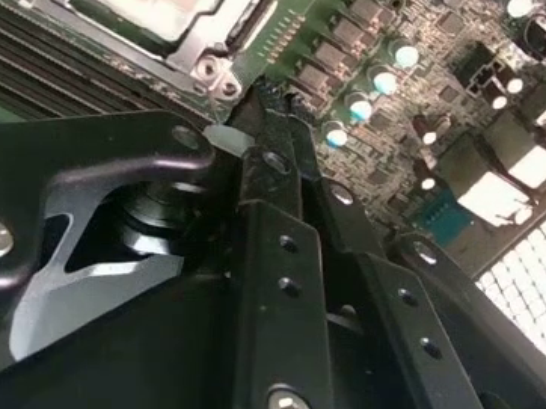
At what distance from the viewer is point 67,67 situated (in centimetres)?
21.7

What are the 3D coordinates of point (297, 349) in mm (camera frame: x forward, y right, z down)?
(73, 3, 17)

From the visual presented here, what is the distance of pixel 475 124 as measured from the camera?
24.3 centimetres

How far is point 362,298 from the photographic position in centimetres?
9.5

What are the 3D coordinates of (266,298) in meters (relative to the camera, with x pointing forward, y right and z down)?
(0.079, -0.001, 0.012)

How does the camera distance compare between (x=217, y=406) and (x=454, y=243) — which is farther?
(x=454, y=243)

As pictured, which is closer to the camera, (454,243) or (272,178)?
(272,178)

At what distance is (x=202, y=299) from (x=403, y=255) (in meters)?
0.047

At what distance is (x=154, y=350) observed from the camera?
7.2cm

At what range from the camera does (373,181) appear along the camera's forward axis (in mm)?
257

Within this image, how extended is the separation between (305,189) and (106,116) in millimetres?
45

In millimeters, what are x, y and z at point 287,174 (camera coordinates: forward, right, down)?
(118, 3, -6)

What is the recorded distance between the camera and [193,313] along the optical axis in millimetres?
80

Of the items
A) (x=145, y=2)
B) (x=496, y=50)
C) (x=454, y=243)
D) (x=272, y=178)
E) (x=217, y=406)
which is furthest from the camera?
(x=454, y=243)

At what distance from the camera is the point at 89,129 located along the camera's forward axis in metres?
0.096

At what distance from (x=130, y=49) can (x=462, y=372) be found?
171 millimetres

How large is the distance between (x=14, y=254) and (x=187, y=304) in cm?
2.4

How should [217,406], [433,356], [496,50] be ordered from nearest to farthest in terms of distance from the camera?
[217,406]
[433,356]
[496,50]

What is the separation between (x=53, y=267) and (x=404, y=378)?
0.054 meters

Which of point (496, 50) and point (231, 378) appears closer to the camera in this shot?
point (231, 378)

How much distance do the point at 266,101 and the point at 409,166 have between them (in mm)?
123

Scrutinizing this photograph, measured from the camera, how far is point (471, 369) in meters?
0.102

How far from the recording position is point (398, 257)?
11.5cm
